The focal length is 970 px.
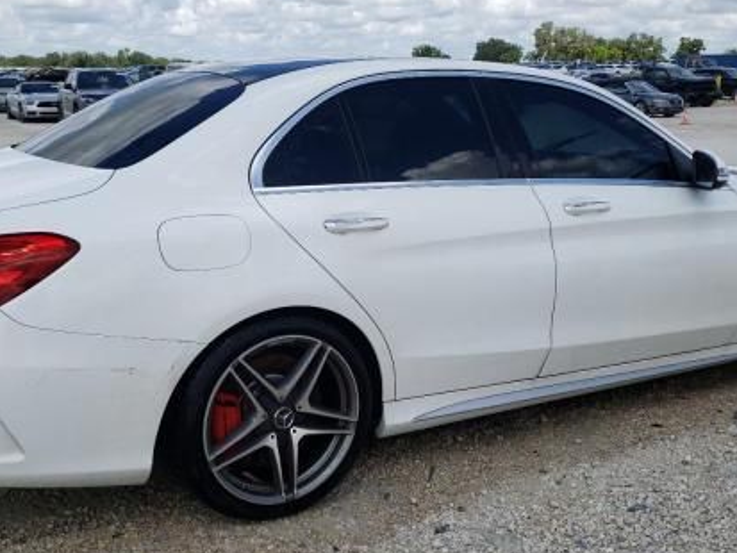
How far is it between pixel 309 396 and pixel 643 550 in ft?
4.12

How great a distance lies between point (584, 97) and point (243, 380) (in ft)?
6.39

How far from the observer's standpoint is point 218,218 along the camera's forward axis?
3157 mm

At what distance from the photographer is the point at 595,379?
4.11 m

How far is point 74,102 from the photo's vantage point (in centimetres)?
2983

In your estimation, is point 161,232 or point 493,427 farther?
point 493,427

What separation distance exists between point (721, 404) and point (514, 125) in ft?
5.77

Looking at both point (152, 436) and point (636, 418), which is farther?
point (636, 418)

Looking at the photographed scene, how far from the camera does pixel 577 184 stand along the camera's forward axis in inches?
157

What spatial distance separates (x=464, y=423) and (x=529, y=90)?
4.90ft

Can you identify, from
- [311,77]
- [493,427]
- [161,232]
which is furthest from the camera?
[493,427]

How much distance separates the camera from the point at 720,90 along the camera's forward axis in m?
45.7

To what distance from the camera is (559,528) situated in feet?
11.1

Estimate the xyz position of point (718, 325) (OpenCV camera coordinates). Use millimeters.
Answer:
(1599, 224, 4416)

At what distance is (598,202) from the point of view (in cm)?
399

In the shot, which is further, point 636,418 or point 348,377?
point 636,418

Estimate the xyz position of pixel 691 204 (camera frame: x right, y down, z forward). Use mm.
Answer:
(1428, -319, 4281)

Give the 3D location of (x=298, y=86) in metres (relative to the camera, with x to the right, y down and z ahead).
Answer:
(-0.26, -0.70, 3.56)

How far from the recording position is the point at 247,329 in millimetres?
3192

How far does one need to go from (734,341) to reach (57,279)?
313cm

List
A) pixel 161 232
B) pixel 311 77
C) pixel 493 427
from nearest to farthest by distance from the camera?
pixel 161 232 → pixel 311 77 → pixel 493 427

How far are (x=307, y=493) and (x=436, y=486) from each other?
550mm

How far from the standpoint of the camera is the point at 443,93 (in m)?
3.82
